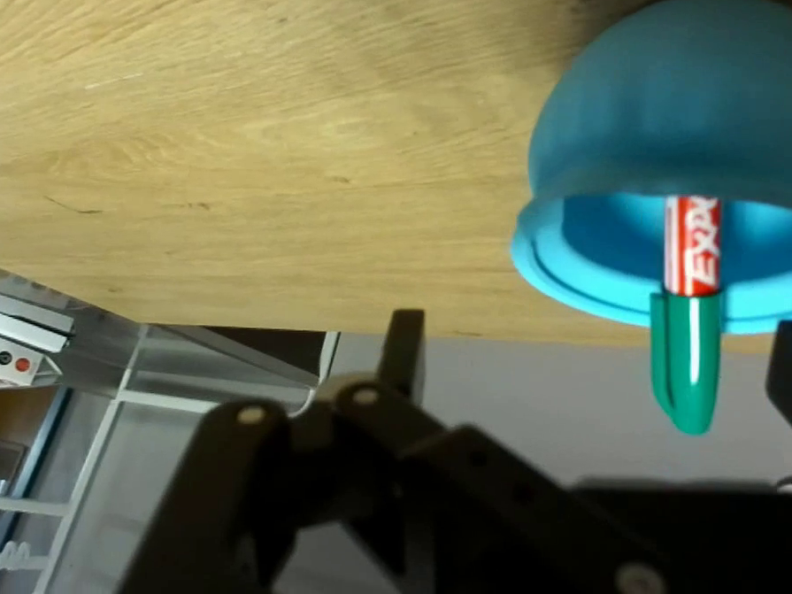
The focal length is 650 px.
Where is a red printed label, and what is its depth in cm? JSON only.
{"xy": [692, 254], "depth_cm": 18.6}
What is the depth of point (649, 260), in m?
0.21
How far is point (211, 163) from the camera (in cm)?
34.5
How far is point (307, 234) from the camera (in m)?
0.41
